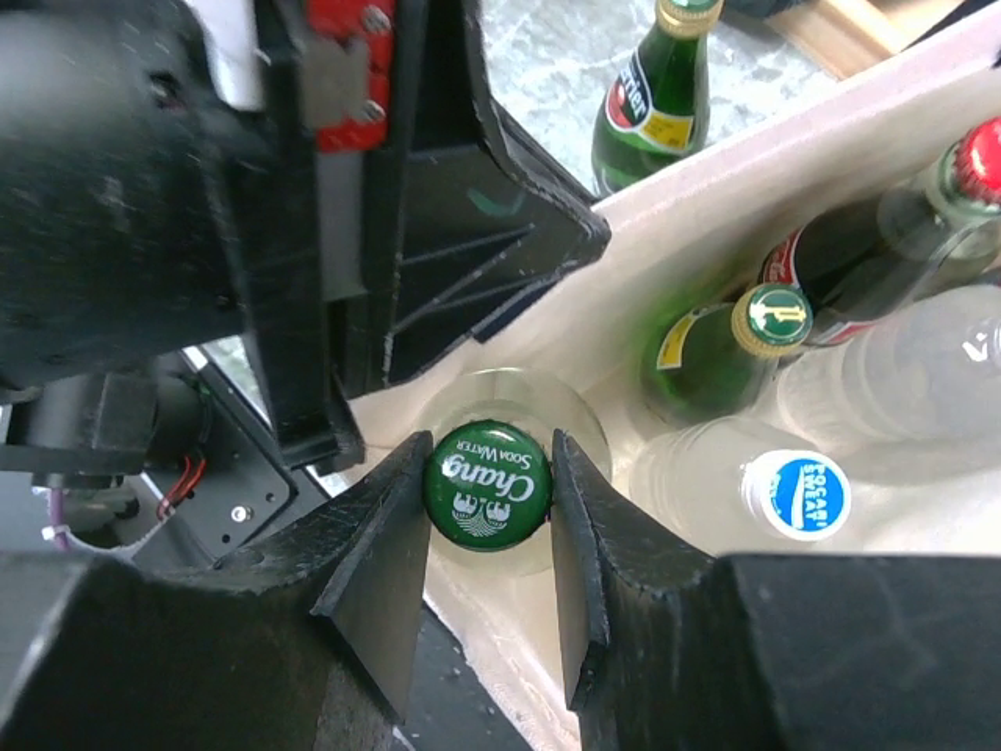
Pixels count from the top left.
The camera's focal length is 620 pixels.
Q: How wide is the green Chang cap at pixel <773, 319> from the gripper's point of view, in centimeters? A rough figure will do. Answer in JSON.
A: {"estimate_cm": 3}
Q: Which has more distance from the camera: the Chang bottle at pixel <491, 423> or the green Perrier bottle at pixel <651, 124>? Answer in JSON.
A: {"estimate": "green Perrier bottle"}
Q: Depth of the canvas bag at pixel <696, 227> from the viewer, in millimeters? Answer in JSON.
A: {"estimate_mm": 212}
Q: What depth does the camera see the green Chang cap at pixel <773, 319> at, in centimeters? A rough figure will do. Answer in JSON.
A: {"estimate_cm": 23}
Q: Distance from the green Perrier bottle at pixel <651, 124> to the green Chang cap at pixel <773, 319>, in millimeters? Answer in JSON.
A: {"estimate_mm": 147}
